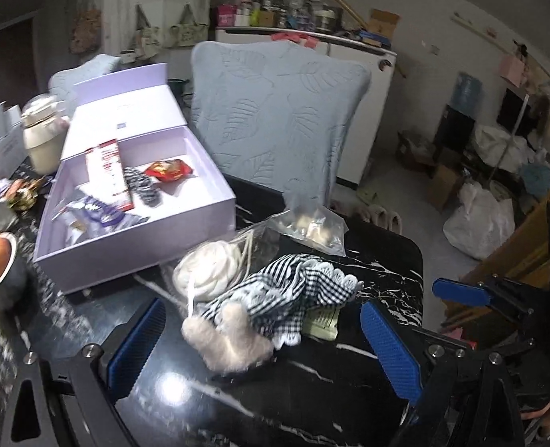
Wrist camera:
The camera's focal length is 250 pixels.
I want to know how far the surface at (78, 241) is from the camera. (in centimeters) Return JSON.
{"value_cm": 23.4}
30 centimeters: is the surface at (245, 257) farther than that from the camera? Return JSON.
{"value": false}
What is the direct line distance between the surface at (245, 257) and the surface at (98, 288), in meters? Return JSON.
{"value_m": 0.161}
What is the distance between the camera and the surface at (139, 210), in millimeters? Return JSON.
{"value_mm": 286}
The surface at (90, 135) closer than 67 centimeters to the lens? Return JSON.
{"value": true}
